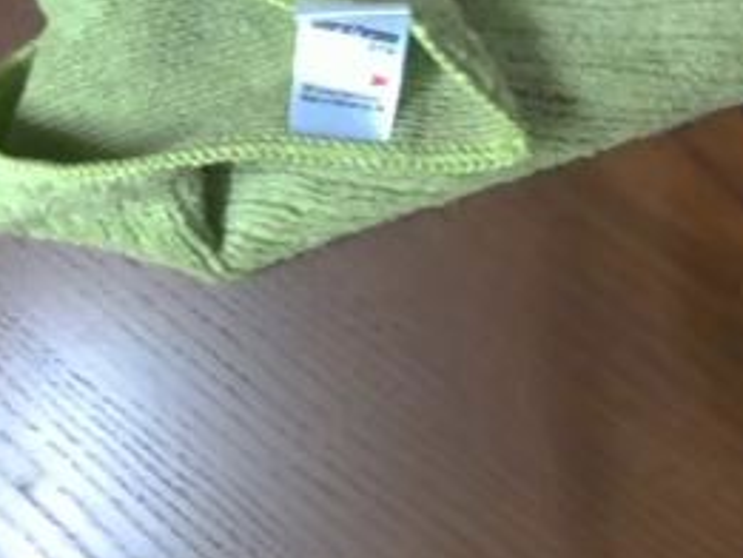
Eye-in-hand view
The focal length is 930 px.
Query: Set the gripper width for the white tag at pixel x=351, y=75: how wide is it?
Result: 2.3cm.
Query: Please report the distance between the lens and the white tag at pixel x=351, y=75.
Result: 19.3cm.
